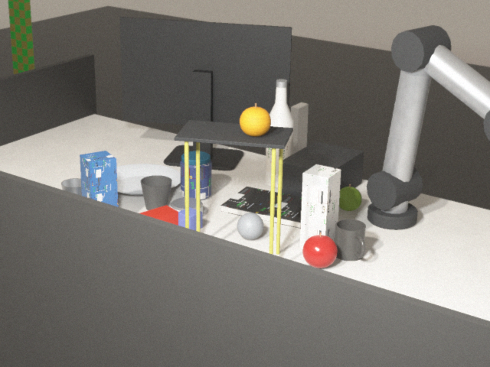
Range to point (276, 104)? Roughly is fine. It's roughly 2.6 m from the lens.
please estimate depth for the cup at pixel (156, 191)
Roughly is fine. Roughly 2.4 m.
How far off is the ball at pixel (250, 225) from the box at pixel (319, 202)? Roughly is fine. Just about 0.2 m.
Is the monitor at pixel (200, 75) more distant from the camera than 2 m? yes
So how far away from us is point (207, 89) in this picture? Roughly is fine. 2.8 m.
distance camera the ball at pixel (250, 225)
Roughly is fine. Approximately 2.3 m.
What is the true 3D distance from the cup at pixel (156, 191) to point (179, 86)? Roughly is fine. Close to 0.5 m.
